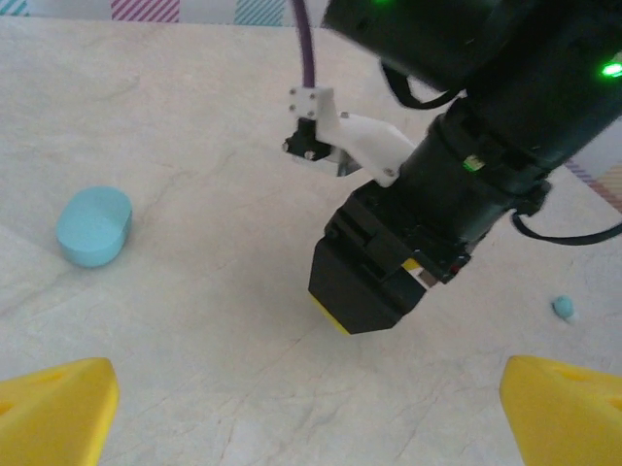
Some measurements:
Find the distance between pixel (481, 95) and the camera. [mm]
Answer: Approx. 159 mm
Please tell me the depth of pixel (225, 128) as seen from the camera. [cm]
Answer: Approx. 40.0 cm
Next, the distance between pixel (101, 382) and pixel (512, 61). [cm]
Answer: Approx. 17.3 cm
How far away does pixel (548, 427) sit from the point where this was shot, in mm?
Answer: Approx. 70 mm
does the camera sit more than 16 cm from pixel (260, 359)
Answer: Yes
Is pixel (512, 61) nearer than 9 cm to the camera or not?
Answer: No
